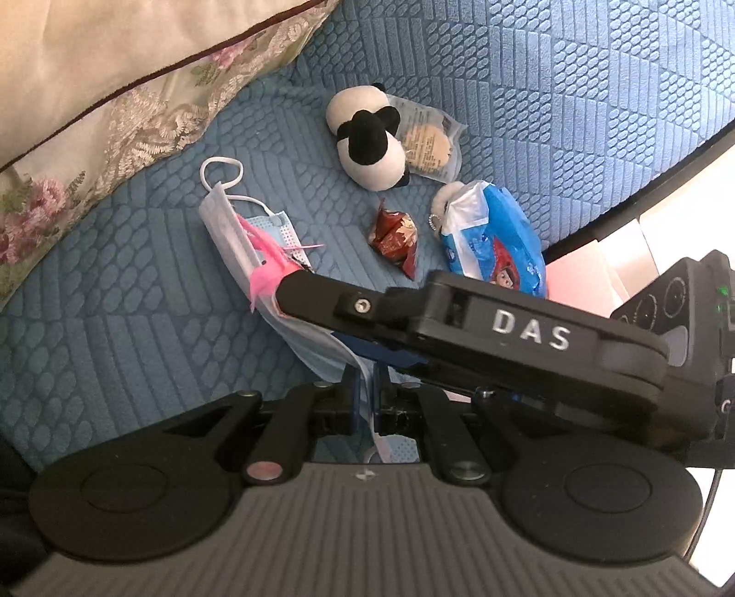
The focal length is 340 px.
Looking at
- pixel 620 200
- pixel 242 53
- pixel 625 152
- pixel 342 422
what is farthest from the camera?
pixel 620 200

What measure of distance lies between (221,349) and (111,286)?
0.215 ft

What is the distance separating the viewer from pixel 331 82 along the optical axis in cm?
29.0

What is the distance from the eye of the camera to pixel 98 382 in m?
0.116

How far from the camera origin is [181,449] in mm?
61

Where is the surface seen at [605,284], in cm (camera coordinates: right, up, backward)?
(24.1, 0.8, -29.2)

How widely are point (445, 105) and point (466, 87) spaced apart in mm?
31

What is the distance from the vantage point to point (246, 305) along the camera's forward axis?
0.179 metres

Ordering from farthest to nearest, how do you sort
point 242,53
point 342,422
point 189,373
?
point 242,53 > point 189,373 > point 342,422

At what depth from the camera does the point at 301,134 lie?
0.860ft

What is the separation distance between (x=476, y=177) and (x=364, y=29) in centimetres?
19.5

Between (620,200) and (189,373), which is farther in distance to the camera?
(620,200)

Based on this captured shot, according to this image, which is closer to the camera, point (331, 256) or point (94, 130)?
point (94, 130)

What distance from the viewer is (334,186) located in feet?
0.860

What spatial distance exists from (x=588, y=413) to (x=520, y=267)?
9.45 inches

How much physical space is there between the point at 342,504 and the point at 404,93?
34.8 centimetres

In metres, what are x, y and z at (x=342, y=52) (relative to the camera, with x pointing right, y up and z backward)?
(-0.024, 0.222, -0.265)

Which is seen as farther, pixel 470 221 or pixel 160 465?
pixel 470 221

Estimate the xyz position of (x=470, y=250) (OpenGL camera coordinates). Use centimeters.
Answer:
(9.1, 3.7, -29.8)

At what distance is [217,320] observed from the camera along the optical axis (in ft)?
0.542

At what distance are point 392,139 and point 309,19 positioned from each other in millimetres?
124

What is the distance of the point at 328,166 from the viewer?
268 millimetres

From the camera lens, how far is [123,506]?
40mm
